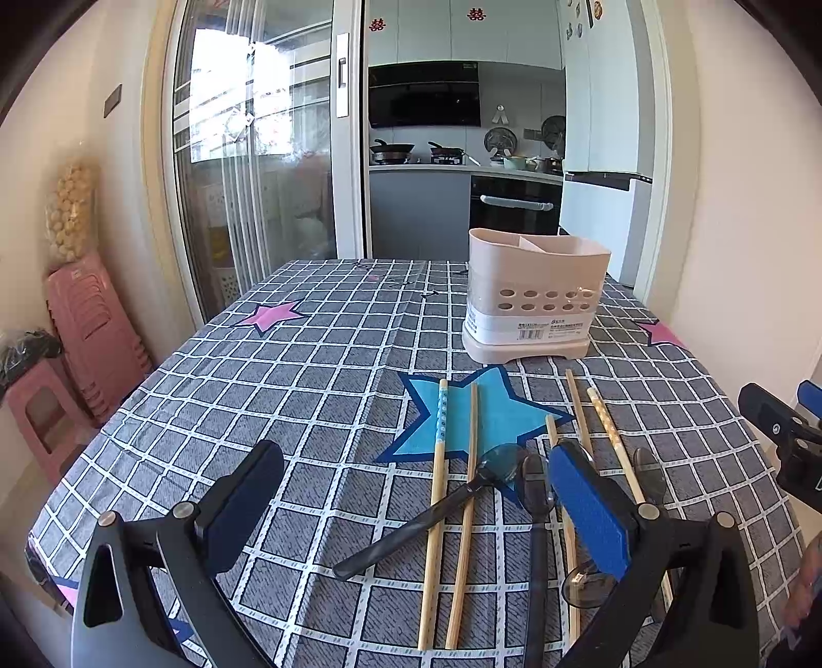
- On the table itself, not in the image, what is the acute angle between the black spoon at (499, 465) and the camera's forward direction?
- 48°
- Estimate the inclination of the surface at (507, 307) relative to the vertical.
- 2°
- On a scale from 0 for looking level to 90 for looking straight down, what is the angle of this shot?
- 29°
